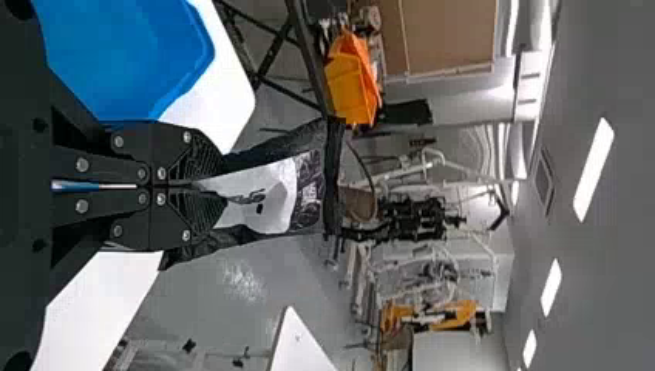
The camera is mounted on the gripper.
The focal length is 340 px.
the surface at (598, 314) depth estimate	3.6 metres
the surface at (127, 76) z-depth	0.4 metres
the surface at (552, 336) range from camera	4.8 metres
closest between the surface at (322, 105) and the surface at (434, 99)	the surface at (322, 105)
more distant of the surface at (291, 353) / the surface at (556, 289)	the surface at (556, 289)
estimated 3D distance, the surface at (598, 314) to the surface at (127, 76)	4.7 metres
